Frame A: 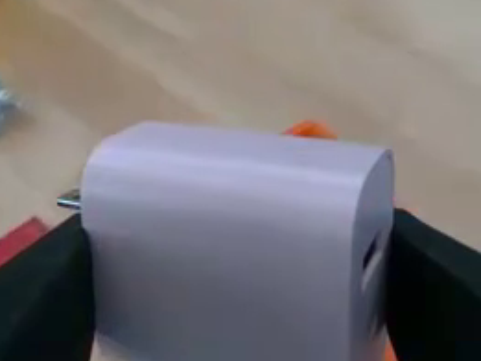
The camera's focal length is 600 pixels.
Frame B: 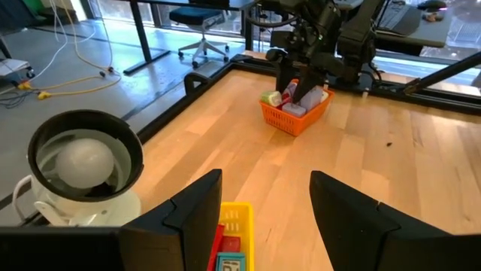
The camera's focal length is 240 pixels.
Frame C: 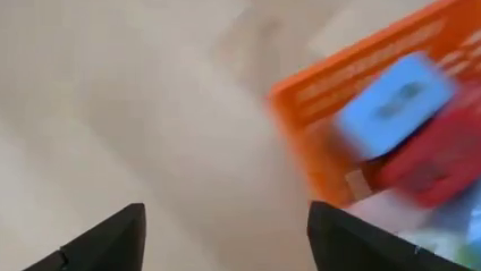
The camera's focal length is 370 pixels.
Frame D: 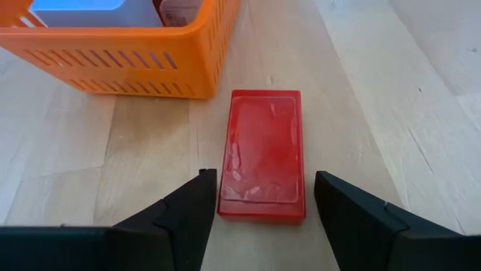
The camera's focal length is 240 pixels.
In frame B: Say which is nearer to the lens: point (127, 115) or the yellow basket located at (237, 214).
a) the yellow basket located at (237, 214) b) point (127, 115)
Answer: a
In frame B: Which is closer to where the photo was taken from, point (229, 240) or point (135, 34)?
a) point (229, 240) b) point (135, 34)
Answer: a
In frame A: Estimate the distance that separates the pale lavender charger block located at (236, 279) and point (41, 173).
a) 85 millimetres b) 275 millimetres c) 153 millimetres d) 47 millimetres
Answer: b
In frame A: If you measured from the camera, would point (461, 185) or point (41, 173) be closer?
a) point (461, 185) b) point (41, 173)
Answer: a
